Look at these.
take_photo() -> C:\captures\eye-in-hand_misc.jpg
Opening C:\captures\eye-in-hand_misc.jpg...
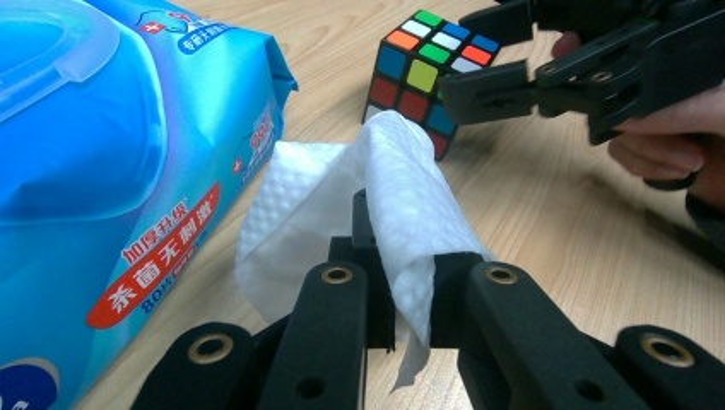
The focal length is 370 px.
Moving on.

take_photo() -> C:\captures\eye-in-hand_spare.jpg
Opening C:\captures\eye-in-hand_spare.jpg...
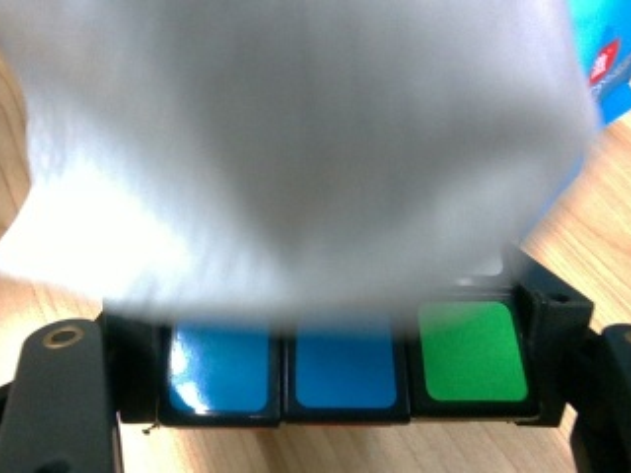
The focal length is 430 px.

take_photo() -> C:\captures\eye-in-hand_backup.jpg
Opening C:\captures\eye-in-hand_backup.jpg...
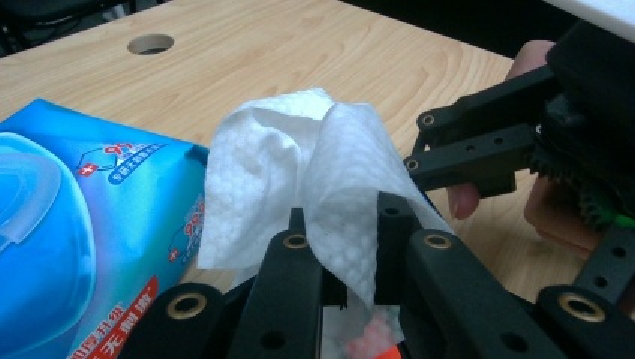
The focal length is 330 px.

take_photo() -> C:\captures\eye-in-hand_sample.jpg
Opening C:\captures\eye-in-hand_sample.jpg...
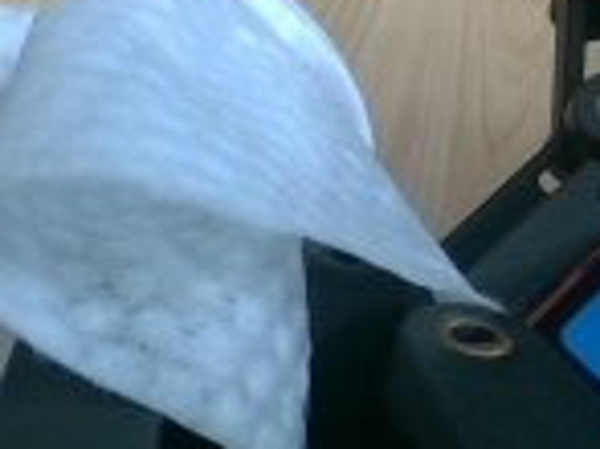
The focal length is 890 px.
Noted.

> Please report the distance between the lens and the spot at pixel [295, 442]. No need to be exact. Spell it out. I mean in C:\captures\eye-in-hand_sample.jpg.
Seventy-seven millimetres
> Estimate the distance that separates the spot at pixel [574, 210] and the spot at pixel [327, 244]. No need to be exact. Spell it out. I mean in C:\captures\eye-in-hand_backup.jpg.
One hundred thirty-seven millimetres
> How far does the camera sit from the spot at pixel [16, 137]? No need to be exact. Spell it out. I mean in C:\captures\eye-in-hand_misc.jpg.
Eighty-seven millimetres
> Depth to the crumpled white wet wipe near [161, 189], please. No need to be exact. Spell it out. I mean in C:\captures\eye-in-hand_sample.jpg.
Seventy-five millimetres
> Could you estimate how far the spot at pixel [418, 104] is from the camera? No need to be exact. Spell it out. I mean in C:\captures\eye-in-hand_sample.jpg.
Two hundred fifty-nine millimetres
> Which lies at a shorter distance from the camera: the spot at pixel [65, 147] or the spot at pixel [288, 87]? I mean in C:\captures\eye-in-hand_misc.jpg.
The spot at pixel [65, 147]
